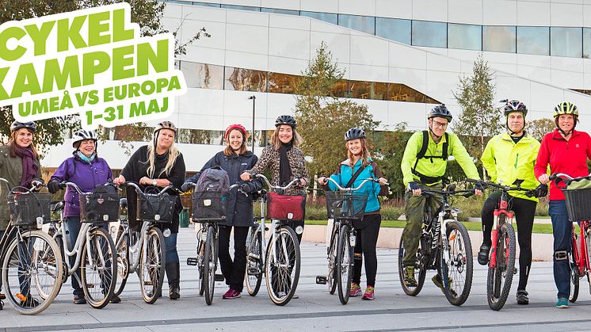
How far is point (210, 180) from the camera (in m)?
8.117
